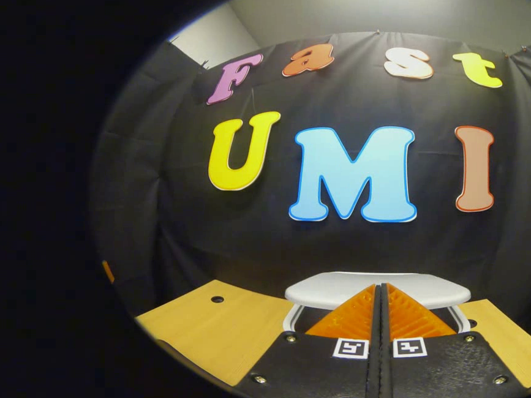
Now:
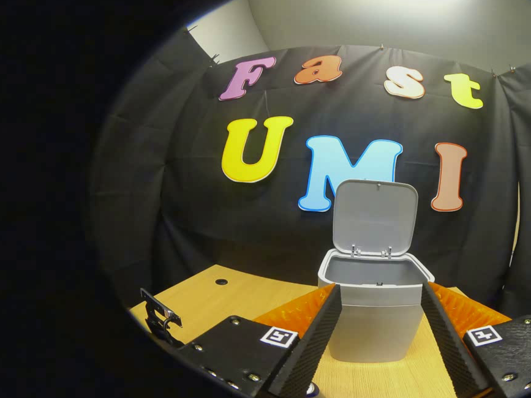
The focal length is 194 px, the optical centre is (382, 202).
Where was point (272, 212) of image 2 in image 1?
[263, 224]
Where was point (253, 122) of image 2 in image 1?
[238, 122]
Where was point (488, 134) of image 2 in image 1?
[514, 116]
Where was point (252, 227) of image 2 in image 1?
[244, 241]
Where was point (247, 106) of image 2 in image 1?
[233, 107]
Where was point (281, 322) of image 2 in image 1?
on the gripper
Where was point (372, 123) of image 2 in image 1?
[374, 110]
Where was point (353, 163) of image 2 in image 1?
[353, 158]
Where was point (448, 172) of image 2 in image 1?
[473, 162]
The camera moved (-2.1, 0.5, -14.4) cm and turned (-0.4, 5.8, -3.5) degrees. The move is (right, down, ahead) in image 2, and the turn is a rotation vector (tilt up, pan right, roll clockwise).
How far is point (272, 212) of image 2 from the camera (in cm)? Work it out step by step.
Match in image 1: (263, 224)
Lens distortion: too large to triangulate
Depth: about 60.6 cm
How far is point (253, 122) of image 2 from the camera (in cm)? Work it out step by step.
Match in image 1: (238, 122)
Lens distortion: too large to triangulate
Depth: about 57.6 cm
